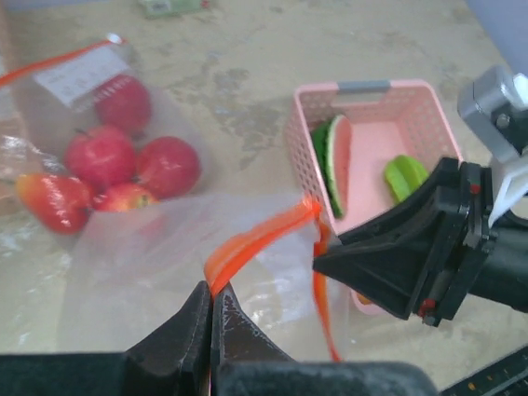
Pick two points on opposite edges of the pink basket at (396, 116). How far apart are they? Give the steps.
True span ≈ 21.8 cm
Opposite edges: (295, 171), (441, 106)
Apparent span = √((441 - 295)² + (171 - 106)²) = 160 px
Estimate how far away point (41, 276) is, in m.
0.417
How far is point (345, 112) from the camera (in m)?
0.518
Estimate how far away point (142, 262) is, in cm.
43.8
